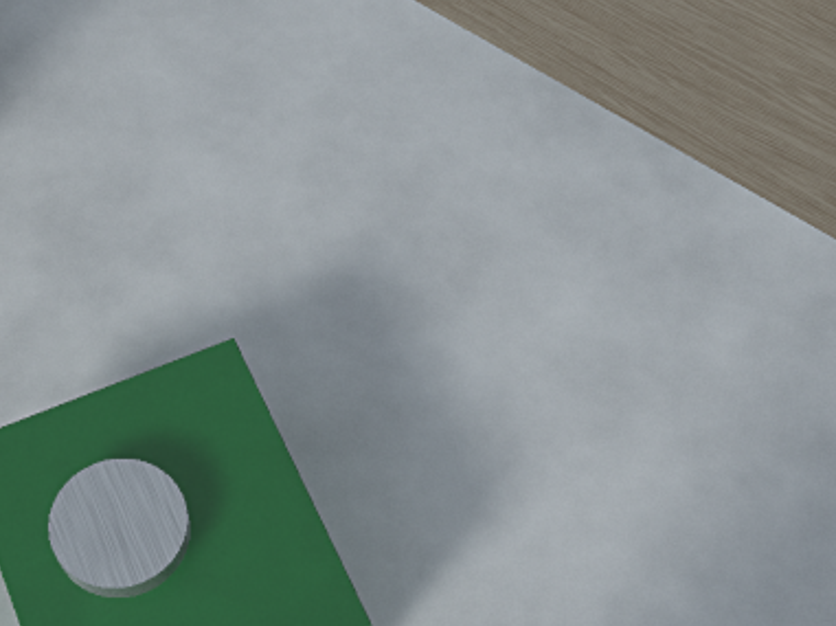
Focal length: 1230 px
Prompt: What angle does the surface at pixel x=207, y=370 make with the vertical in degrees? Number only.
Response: 90

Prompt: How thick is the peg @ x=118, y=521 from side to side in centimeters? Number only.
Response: 5

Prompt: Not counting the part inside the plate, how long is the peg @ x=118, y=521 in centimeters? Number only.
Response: 1

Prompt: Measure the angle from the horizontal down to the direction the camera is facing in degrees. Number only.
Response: 59

